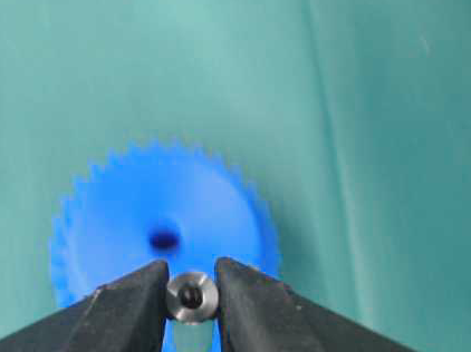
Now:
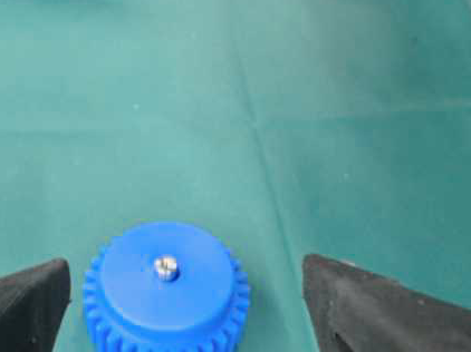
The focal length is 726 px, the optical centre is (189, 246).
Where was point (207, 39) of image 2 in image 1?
out of view
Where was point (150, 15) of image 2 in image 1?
out of view
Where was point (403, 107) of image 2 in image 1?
out of view
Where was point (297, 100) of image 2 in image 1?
out of view
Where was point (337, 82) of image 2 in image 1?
out of view
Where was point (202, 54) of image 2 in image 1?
out of view
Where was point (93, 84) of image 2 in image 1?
out of view
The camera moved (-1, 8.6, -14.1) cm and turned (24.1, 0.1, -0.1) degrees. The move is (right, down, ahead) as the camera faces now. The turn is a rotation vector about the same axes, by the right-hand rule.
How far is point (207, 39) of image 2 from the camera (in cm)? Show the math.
Same point in image 1: out of view, so can't triangulate
Depth ≈ 60.4 cm
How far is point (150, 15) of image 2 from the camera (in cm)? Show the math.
Same point in image 1: out of view, so can't triangulate
Depth ≈ 62.3 cm
